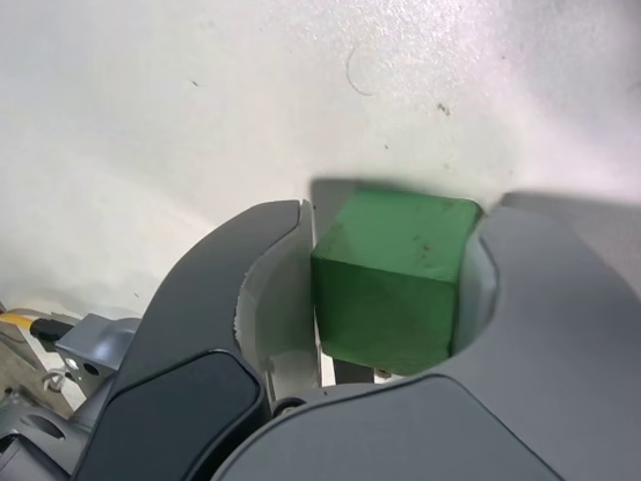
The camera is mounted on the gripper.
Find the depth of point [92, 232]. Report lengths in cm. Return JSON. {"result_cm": 23.3}
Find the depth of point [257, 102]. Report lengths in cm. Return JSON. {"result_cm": 14.9}
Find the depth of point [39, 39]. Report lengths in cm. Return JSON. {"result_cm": 17.2}
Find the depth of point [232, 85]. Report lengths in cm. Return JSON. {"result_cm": 14.9}
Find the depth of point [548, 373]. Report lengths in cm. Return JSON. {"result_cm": 6.2}
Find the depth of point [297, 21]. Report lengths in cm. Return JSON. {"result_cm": 12.9}
